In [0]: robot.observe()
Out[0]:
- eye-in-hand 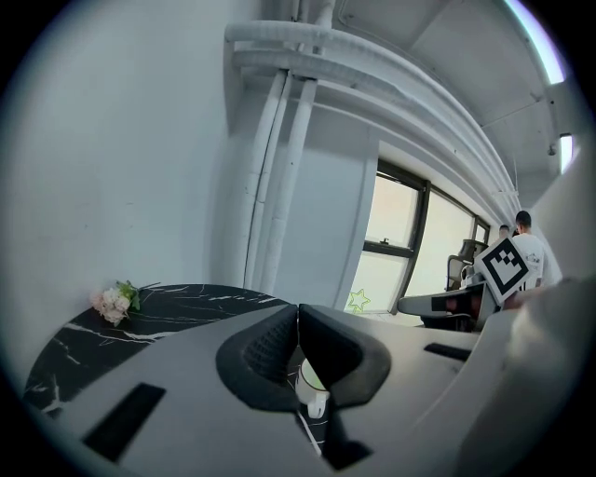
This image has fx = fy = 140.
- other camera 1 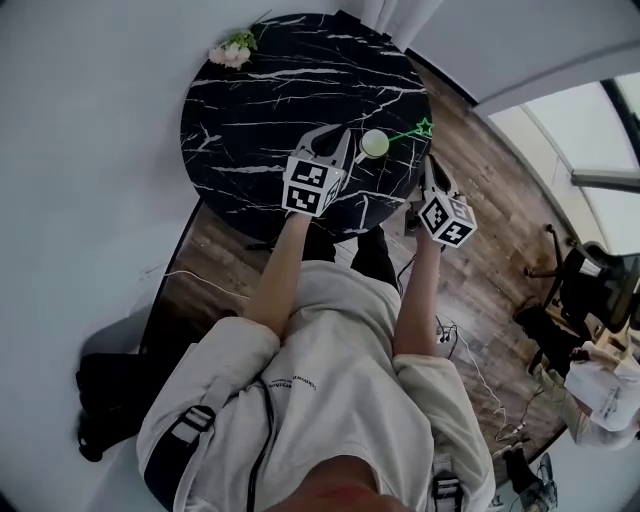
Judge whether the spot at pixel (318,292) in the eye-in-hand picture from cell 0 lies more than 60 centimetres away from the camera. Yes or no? Yes
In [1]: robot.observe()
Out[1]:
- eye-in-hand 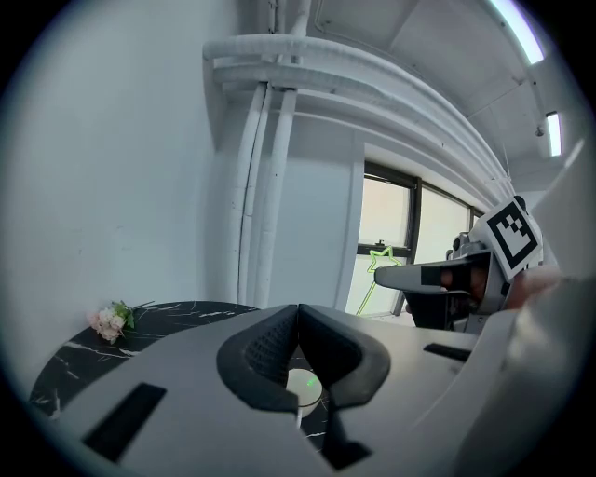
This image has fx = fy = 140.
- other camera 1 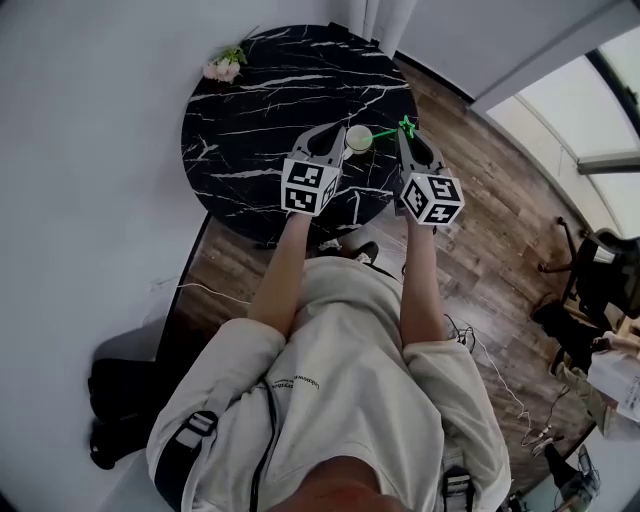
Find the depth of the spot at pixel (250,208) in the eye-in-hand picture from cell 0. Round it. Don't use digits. Seventy-five centimetres
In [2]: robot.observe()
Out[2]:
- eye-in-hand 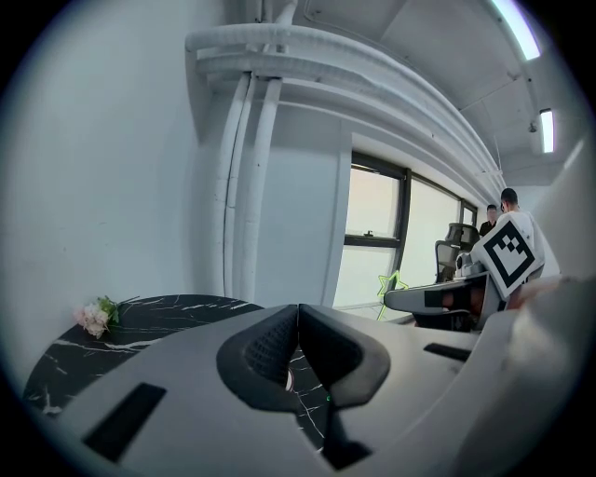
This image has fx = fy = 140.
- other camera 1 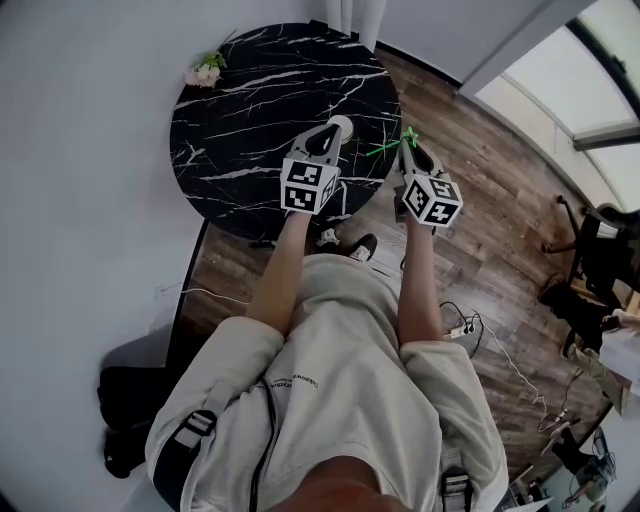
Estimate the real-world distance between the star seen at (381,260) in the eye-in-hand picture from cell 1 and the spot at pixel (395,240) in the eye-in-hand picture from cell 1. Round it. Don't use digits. Thirty-one centimetres
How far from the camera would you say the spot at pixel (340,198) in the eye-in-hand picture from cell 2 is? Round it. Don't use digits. One hundred four centimetres
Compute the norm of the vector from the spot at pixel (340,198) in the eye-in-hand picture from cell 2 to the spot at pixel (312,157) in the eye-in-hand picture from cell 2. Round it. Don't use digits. Thirty-eight centimetres
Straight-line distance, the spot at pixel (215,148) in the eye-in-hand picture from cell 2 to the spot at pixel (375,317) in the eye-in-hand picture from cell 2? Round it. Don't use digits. Two hundred twenty-six centimetres
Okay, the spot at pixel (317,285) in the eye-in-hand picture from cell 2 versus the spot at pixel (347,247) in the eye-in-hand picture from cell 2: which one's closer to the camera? The spot at pixel (317,285) in the eye-in-hand picture from cell 2
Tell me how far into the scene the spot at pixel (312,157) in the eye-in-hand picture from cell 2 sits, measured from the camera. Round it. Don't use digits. Ninety-seven centimetres
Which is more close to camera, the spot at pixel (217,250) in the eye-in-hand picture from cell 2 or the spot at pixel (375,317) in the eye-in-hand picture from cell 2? The spot at pixel (217,250) in the eye-in-hand picture from cell 2
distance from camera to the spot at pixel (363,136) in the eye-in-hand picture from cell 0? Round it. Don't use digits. Ninety-five centimetres
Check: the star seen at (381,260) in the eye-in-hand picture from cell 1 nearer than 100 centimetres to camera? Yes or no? No
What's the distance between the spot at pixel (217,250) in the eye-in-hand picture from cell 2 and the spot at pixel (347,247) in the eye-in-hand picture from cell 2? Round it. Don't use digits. One hundred twenty-two centimetres
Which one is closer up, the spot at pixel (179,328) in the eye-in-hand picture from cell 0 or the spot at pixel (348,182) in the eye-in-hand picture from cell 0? The spot at pixel (179,328) in the eye-in-hand picture from cell 0
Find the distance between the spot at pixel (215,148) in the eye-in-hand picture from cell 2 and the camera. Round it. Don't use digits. Eighty-six centimetres
